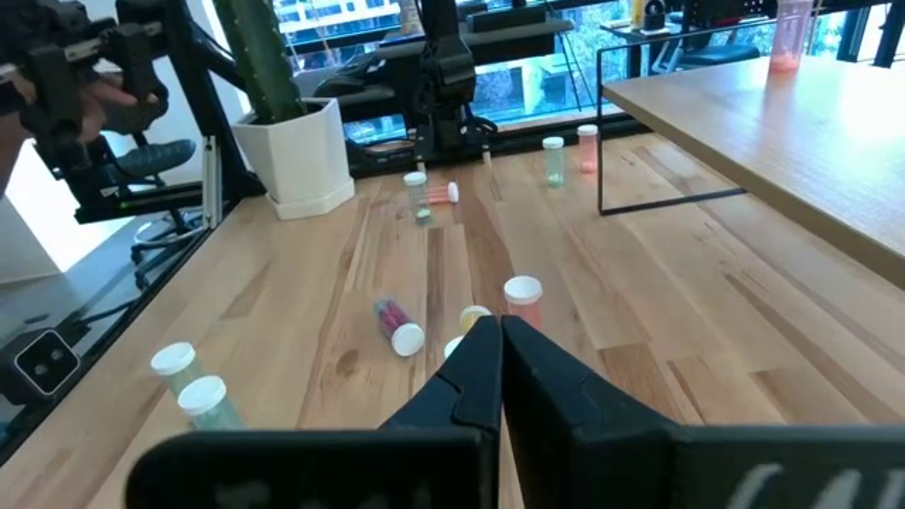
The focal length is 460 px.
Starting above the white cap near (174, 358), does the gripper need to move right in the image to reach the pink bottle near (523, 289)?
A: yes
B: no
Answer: A
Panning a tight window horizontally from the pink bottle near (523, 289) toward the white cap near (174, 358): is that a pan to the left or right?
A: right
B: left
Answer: B
